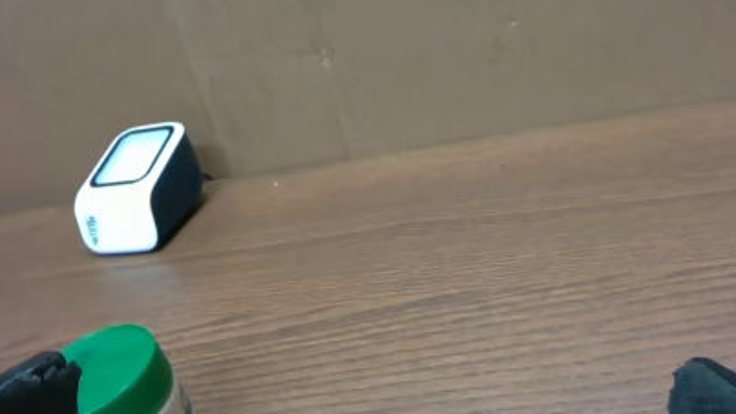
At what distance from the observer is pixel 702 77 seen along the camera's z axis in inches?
21.95

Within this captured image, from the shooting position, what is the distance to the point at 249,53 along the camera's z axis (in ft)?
2.046

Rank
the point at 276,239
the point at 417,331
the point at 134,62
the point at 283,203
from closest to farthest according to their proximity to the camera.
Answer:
the point at 417,331 → the point at 276,239 → the point at 283,203 → the point at 134,62

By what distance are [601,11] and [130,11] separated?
48.1 cm

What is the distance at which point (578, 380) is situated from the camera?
1.057 ft

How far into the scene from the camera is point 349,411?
0.346m

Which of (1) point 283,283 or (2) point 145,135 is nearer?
(1) point 283,283

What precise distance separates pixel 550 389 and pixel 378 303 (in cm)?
14.0

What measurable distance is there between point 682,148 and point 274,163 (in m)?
0.423

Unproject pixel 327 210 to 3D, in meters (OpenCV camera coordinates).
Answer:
(-0.038, 0.003, 0.570)

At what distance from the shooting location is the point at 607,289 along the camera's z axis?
37.7 centimetres

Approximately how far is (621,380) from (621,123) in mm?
338

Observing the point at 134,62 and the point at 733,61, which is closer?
the point at 733,61

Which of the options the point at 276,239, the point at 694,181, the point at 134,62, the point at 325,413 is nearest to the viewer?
the point at 325,413

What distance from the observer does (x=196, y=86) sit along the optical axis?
0.655m

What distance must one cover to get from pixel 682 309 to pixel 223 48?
1.626 ft

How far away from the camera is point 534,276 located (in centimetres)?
40.8

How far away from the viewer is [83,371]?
29.7 centimetres

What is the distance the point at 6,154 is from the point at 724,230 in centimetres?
79.1

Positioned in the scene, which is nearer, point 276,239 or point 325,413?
point 325,413

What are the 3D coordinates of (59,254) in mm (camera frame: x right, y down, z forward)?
(-322, 49, 633)

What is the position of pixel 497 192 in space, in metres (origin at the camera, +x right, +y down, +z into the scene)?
(0.114, -0.013, 0.518)

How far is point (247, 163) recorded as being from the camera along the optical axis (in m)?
0.693
